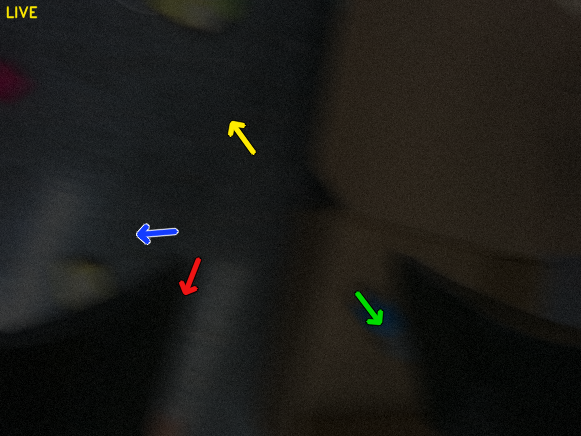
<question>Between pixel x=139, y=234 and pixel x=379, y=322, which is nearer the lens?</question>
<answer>pixel x=139, y=234</answer>
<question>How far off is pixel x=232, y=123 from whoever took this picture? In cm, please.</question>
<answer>approx. 27.2 cm</answer>
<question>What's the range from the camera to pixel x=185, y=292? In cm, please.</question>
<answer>approx. 14.1 cm</answer>
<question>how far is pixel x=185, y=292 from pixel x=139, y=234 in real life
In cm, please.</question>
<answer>approx. 12.8 cm</answer>
